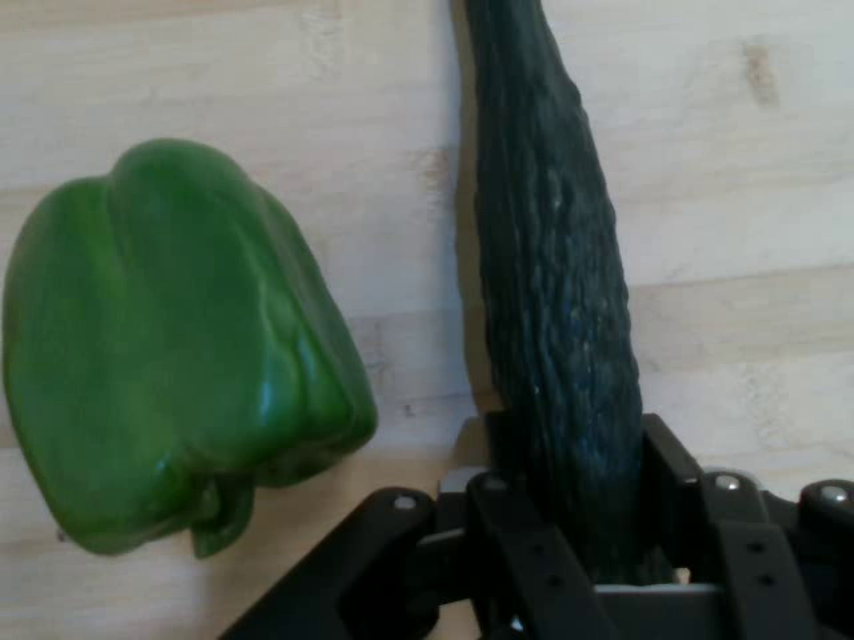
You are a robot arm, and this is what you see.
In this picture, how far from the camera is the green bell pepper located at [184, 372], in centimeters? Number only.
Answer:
15.7
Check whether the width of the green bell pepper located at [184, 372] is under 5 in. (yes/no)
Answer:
yes
